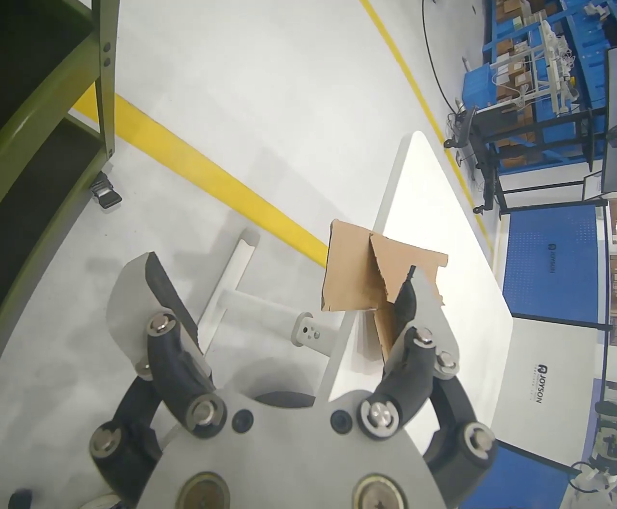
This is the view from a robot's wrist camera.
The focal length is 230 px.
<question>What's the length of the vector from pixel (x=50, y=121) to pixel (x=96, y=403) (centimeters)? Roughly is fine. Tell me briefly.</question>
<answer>Roughly 66 cm in a straight line.</answer>
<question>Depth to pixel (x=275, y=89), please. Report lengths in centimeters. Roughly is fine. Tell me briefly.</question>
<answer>87 cm.</answer>
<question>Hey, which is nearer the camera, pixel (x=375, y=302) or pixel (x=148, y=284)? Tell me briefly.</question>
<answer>Pixel (x=148, y=284), by the look of it.</answer>
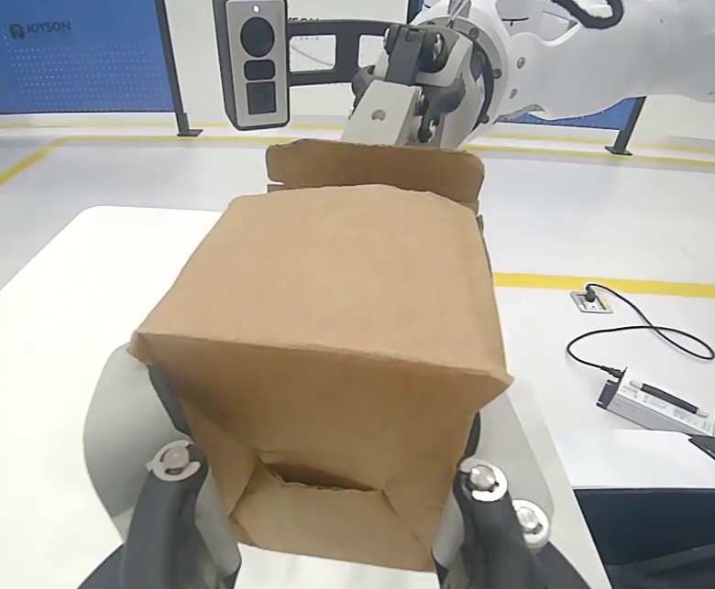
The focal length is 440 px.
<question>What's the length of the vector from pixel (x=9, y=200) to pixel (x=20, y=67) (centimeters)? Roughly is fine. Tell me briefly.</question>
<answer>Roughly 124 cm in a straight line.</answer>
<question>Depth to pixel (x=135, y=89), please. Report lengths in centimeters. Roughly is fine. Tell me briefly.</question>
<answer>293 cm.</answer>
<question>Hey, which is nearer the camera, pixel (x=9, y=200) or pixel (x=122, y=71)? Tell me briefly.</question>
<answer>Pixel (x=9, y=200), by the look of it.</answer>
